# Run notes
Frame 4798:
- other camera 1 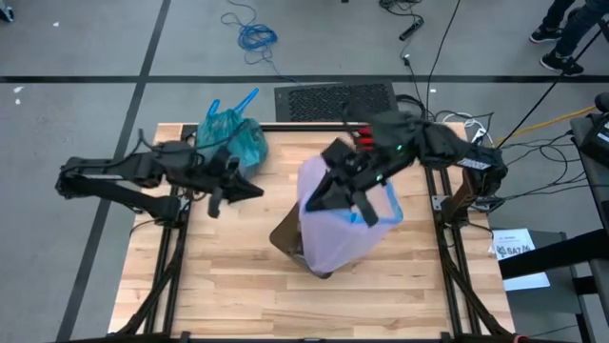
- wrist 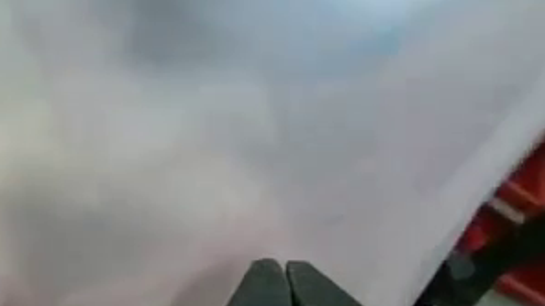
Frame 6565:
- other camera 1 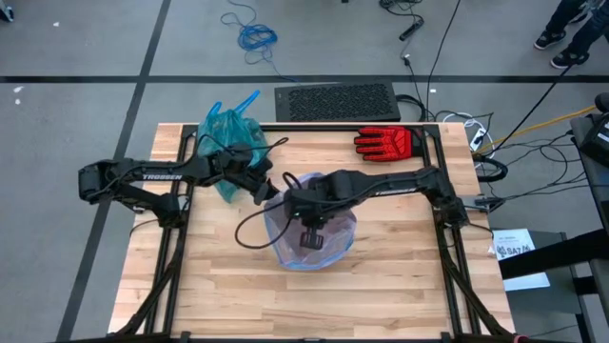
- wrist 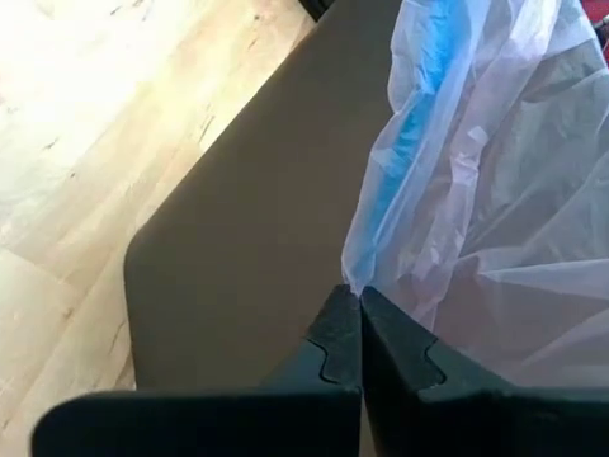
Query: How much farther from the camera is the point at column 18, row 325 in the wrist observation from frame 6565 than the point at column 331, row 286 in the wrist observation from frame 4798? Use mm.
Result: 105 mm
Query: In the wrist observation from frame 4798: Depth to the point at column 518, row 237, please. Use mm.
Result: 757 mm
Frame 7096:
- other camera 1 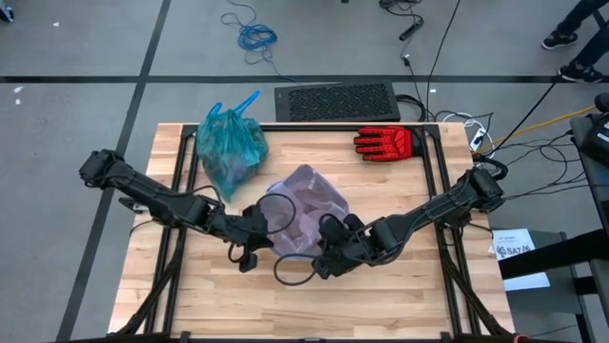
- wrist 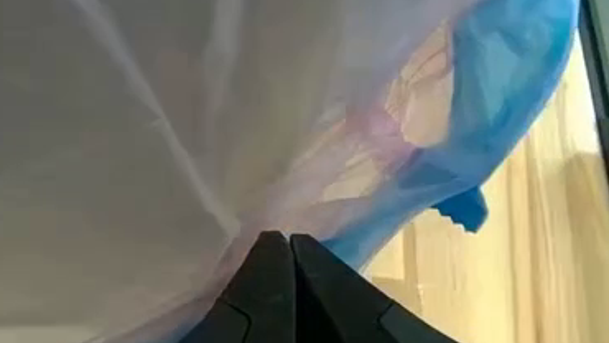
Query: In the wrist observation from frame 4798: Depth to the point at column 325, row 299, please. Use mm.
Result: 85 mm
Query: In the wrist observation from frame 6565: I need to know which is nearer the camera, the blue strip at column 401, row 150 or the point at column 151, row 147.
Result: the blue strip at column 401, row 150
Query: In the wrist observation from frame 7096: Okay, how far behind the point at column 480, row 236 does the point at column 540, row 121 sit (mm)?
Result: 48 mm
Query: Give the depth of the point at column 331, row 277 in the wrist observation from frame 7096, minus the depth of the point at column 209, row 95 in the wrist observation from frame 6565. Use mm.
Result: -262 mm
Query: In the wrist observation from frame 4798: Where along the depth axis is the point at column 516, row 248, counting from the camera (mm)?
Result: 763 mm
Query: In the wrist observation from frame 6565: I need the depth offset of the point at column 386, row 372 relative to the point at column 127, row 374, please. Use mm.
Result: -154 mm
